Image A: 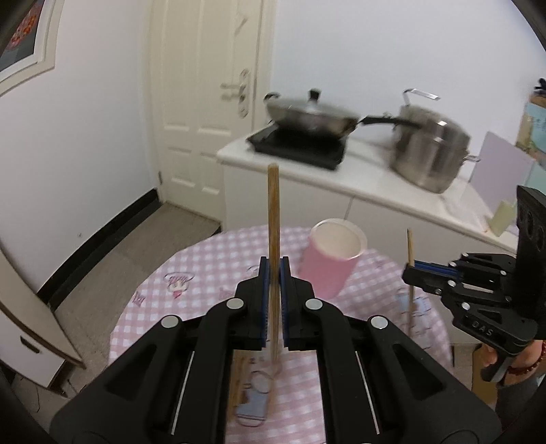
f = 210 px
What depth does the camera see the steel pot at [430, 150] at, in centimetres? 47.5 centimetres
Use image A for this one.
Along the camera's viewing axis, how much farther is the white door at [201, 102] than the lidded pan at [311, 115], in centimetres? 51.7 centimetres
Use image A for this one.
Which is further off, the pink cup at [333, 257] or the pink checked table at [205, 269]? The pink checked table
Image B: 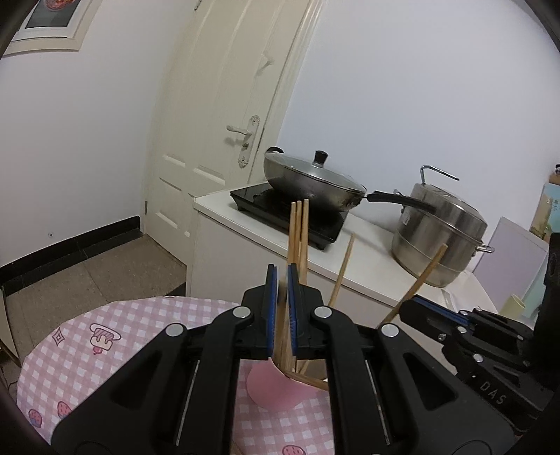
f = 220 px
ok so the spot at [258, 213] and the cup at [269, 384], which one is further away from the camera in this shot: The spot at [258, 213]
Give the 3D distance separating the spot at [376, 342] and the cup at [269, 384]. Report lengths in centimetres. 16.8 centimetres
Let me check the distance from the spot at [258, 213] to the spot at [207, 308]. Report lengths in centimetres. 25.9 centimetres
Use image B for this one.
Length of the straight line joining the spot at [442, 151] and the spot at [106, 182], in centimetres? 185.9 centimetres
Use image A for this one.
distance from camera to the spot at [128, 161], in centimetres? 125.7 centimetres
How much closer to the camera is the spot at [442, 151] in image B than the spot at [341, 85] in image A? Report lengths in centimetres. 10.8 centimetres
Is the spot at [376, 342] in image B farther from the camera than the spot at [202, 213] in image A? No
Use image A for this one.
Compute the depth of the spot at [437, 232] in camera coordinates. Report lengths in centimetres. 44.8 centimetres
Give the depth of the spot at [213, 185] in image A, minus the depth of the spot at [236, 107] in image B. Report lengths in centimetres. 41.5 centimetres
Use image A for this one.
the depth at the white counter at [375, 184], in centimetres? 52.9 centimetres
